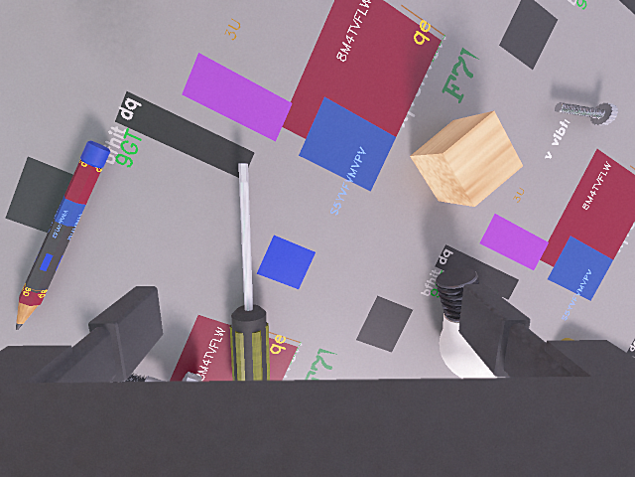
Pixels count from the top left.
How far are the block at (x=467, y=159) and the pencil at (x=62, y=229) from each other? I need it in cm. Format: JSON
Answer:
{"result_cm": 21.3}
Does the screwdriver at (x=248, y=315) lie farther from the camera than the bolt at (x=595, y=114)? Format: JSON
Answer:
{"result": false}
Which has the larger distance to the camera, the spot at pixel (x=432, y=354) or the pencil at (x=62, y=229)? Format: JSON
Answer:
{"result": "spot at pixel (x=432, y=354)"}
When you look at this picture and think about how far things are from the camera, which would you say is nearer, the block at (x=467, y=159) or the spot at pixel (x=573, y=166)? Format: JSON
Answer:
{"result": "block at (x=467, y=159)"}
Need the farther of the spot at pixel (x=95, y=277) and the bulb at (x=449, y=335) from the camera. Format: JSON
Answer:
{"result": "bulb at (x=449, y=335)"}
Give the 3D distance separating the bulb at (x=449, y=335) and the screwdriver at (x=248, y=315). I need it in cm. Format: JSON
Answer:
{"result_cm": 12.8}
